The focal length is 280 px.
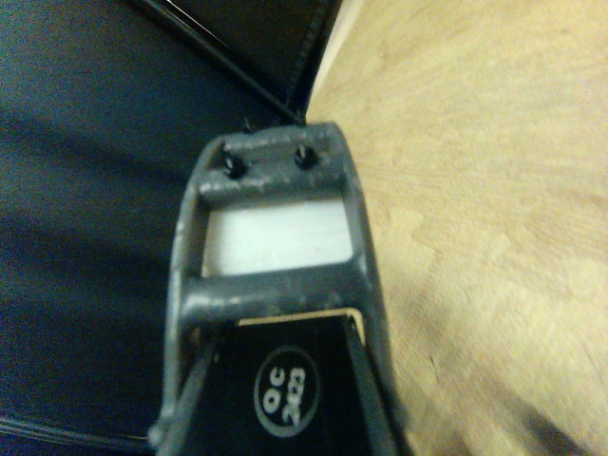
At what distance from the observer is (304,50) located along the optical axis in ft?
2.095

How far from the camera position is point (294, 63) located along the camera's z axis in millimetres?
636

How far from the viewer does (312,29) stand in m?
0.639

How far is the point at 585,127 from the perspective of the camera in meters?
0.133
